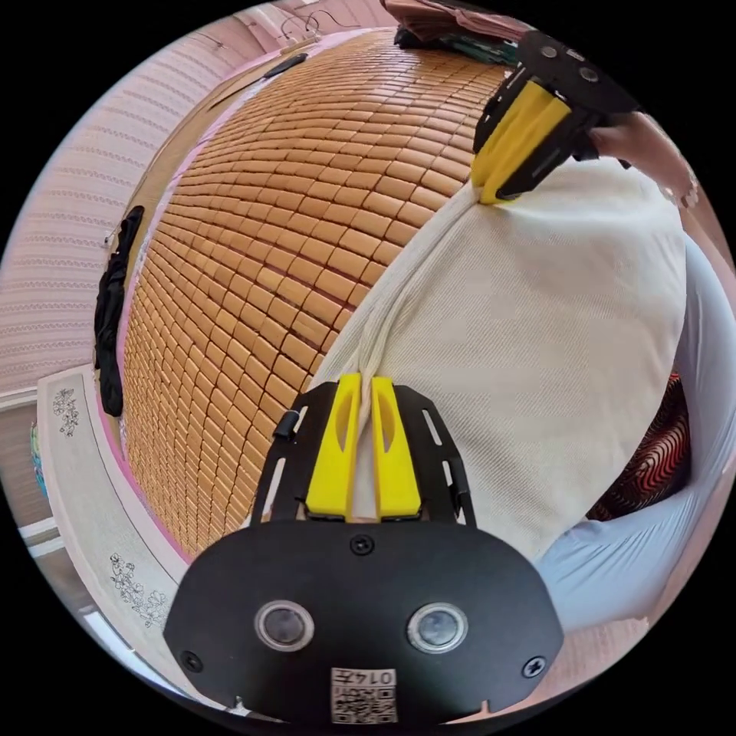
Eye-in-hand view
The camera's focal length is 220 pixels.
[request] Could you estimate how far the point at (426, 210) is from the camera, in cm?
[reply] Approx. 19.5 cm.
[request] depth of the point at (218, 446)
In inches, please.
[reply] Approx. 12.2 in.
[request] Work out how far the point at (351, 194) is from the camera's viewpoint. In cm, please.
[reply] Approx. 21.7 cm.
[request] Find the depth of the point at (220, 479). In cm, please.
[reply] Approx. 32.6 cm.
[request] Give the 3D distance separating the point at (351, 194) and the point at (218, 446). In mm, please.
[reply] Approx. 437 mm.
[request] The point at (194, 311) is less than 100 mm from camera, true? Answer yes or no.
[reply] No.
